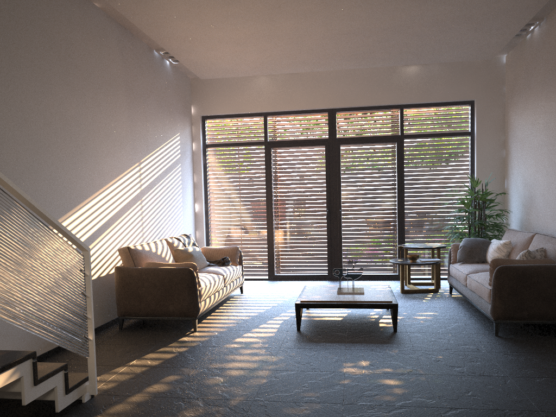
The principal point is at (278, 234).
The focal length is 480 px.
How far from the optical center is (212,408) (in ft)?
10.3

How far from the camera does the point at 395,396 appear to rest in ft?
10.7

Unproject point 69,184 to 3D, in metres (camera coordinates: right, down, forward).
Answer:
(-2.04, -0.49, 4.70)

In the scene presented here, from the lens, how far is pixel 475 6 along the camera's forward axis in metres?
5.25

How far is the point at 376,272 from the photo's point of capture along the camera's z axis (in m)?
8.22

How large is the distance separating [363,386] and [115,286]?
9.91 ft

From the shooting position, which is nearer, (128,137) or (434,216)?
(128,137)

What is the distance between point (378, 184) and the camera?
26.6ft

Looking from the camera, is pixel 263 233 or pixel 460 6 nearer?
pixel 460 6

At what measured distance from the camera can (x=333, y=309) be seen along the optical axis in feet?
19.6

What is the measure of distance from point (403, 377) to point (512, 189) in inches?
192

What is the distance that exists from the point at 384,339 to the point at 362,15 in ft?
11.7

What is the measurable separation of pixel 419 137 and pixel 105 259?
5297 mm

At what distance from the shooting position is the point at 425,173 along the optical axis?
7992 mm

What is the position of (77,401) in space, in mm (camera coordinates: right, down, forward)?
(-1380, 1149, 3315)

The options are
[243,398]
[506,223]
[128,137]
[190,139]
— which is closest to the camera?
[243,398]

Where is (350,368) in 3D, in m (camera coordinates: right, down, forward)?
(0.58, 1.06, 3.82)

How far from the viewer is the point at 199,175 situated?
8.40 m

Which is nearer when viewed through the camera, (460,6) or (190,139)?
(460,6)

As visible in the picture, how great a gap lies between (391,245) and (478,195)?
171 cm

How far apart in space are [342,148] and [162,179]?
122 inches

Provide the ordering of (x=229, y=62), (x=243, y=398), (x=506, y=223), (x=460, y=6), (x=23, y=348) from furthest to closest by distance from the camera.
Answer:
(x=506, y=223) → (x=229, y=62) → (x=460, y=6) → (x=23, y=348) → (x=243, y=398)

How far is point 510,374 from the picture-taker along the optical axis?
142 inches
